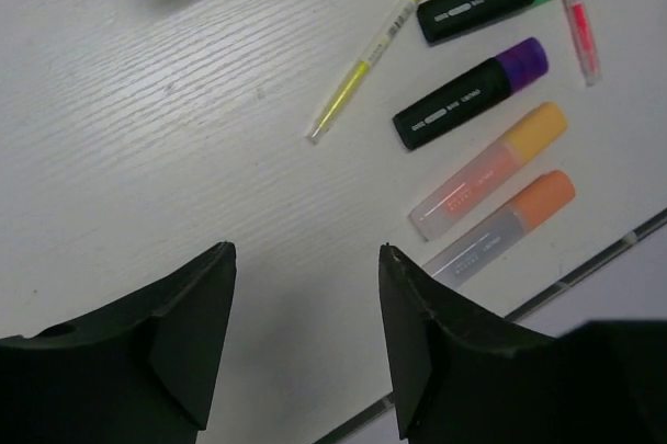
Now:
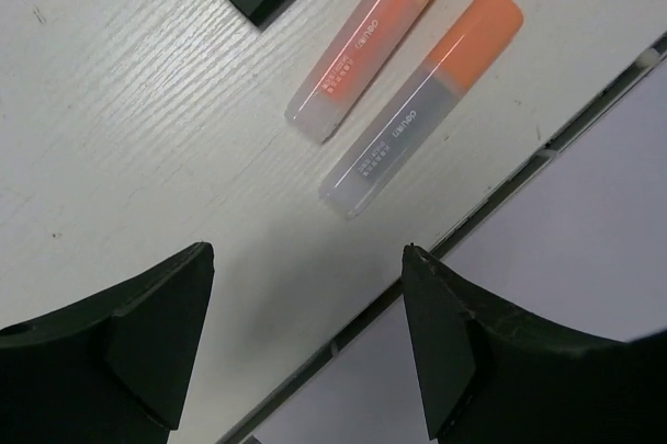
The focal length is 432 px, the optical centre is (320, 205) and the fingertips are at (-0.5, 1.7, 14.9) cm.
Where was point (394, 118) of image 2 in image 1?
[485, 237]
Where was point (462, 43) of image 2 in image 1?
[536, 198]
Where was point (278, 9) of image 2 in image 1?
[426, 142]
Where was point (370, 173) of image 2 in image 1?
[460, 272]
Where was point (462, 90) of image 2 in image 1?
[529, 229]
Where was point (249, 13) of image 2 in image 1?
[409, 140]
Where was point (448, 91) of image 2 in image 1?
[520, 227]
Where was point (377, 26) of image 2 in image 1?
[492, 175]
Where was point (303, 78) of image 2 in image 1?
[429, 192]
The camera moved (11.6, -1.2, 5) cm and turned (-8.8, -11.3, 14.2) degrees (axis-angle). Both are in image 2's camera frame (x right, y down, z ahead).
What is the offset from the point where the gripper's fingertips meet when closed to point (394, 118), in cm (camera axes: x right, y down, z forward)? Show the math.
In image 1: (485, 237)
Lens distortion: small
Without the rotation = (485, 237) rotated by (8.8, 11.3, -14.2) degrees = (588, 113)
Parallax in x = 588 - 394 = 194 px
Pixels from centre = 588 - 320 = 268 px
Depth = (focal length × move right - pixels from centre × move ahead) / parallax = (432 × 11.6 - 268 × 5) / 194 = (5011.2 - 1340) / 194 = 3671.2 / 194 = 18.9 cm
Right of the camera = (x - centre x) × depth / focal length = (394 - 320) × 18.9 / 432 = 3.2 cm
Down from the camera = (y - centre y) × depth / focal length = (118 - 205) × 18.9 / 432 = -3.8 cm
Offset = (right, down, depth) - fingertips = (3.2, -3.8, 18.9) - (-0.5, 1.7, 14.9) = (3.7, -5.5, 4.0) cm
Between the fingers? no
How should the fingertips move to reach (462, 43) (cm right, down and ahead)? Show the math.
In image 1: (536, 198)
Lens distortion: small
Without the rotation = (536, 198) rotated by (8.8, 11.3, -14.2) degrees = (644, 52)
Parallax in x = 644 - 462 = 182 px
Pixels from centre = 644 - 320 = 324 px
Depth = (focal length × move right - pixels from centre × move ahead) / parallax = (432 × 11.6 - 324 × 5) / 182 = (5011.2 - 1620) / 182 = 3391.2 / 182 = 18.6 cm
Right of the camera ≈ 6.2 cm
Down from the camera ≈ -7.1 cm
Offset = (right, down, depth) - fingertips = (6.2, -7.1, 18.6) - (-0.5, 1.7, 14.9) = (6.7, -8.8, 3.7) cm
Between the fingers? no
